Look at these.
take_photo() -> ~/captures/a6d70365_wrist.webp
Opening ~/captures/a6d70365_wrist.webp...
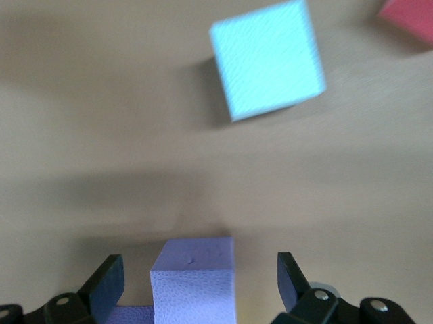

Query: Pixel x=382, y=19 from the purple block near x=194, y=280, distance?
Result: Best guess: 255 millimeters.
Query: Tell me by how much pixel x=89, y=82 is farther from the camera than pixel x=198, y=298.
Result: 48 millimeters farther.
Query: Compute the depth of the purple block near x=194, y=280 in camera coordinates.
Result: Estimated at 181 millimeters.
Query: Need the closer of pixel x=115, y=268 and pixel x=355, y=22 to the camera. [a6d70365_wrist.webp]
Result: Pixel x=115, y=268.
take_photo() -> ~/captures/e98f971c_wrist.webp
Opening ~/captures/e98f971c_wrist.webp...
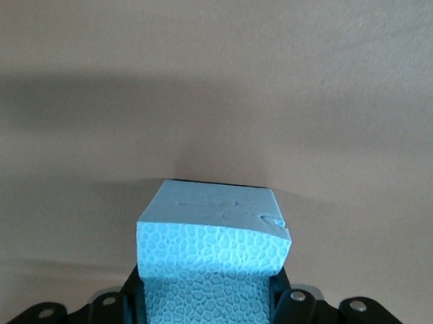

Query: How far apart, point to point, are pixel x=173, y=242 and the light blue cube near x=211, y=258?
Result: About 16 millimeters, straight-line.
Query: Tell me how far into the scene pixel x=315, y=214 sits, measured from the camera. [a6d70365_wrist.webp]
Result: Maybe 234 millimeters.
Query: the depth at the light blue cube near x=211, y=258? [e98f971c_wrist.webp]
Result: 126 millimeters.
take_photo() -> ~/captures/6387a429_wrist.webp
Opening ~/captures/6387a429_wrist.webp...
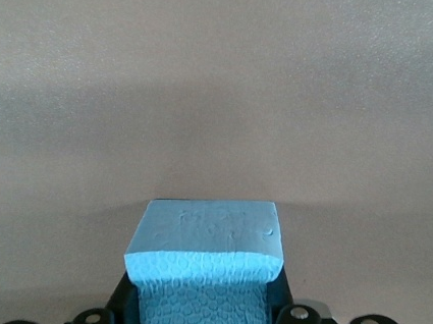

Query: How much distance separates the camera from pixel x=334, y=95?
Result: Approximately 179 millimeters.
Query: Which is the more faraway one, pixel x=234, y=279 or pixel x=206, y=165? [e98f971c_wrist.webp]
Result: It would be pixel x=206, y=165.
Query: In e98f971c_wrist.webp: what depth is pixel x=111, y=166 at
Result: Maybe 189 millimeters.
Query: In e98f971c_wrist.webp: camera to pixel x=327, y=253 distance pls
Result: Looks like 192 millimeters.
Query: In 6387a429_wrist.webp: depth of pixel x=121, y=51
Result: Its depth is about 182 millimeters.
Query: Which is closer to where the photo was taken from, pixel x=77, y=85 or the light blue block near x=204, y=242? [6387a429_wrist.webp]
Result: The nearer one is the light blue block near x=204, y=242.
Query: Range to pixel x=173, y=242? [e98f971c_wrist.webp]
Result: Maybe 125 millimeters.
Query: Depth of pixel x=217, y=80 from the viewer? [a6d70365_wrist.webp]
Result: Approximately 225 millimeters.
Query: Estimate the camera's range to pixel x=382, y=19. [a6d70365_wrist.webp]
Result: Around 216 millimeters.
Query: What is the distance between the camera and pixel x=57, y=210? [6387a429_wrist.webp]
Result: Somewhere near 201 millimeters.
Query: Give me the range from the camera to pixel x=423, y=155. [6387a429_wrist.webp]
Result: That's 183 millimeters.
